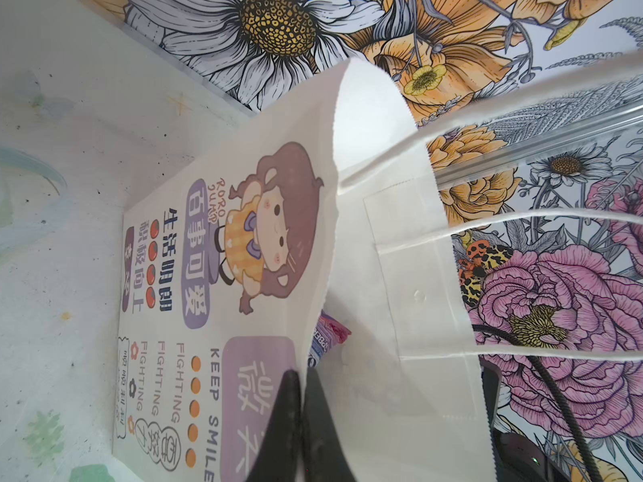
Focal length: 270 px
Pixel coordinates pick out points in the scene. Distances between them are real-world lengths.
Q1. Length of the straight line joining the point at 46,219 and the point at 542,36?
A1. Around 25.6 in.

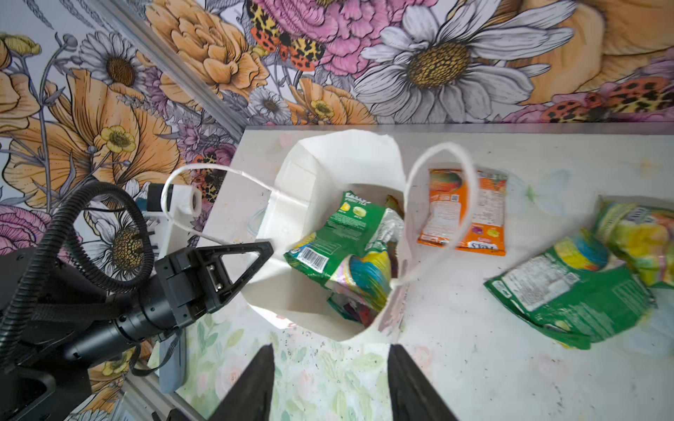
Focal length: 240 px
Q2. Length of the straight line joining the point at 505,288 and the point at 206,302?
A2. Around 16.7 in.

